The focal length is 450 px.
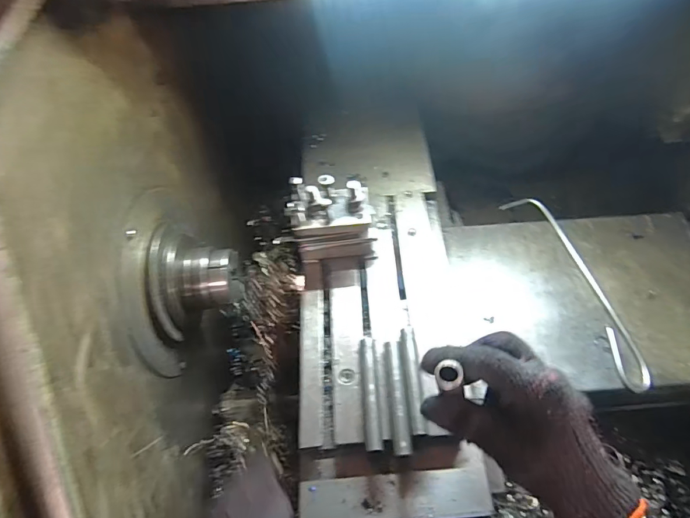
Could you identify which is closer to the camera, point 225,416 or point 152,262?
point 152,262

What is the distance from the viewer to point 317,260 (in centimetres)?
61.8

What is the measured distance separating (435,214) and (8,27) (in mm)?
522

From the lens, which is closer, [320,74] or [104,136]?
[104,136]

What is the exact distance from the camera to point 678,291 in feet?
2.16

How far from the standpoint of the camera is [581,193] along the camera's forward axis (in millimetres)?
1046

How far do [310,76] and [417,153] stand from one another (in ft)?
0.80

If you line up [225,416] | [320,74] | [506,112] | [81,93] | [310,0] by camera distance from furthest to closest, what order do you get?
[506,112]
[320,74]
[310,0]
[225,416]
[81,93]

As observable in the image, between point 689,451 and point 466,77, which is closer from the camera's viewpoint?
point 689,451

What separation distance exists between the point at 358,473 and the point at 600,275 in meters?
0.47

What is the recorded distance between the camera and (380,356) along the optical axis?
53.6 centimetres

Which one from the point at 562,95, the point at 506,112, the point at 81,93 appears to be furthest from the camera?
the point at 506,112

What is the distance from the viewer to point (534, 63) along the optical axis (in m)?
1.00

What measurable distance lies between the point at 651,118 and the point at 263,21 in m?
0.76

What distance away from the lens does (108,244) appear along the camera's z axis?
1.485 feet

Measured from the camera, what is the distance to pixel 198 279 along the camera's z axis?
0.54 meters

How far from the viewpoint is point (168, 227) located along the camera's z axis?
0.54 m

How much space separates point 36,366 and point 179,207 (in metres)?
0.34

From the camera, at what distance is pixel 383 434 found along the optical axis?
48.5cm

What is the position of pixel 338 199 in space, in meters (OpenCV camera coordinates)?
(-0.007, -0.077, 0.584)

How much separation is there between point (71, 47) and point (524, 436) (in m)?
0.48

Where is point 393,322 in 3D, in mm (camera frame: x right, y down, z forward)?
(63, 80, 568)

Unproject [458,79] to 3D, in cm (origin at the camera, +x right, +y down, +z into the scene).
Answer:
(28.3, -44.6, 110.4)
